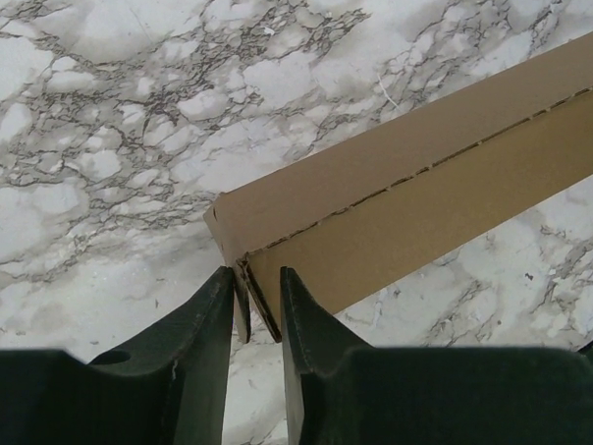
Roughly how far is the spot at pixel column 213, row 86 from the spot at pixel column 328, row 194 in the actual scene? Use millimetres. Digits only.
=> 217
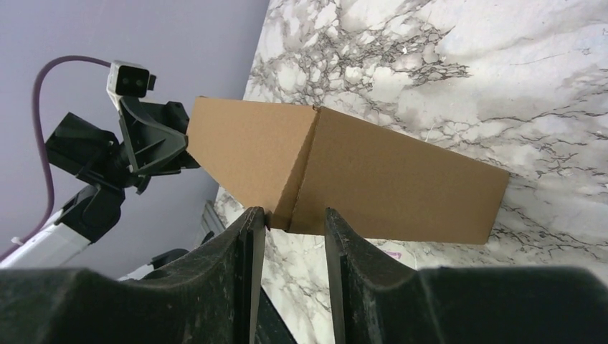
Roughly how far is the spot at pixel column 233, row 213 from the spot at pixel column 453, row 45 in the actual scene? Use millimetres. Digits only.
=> 530
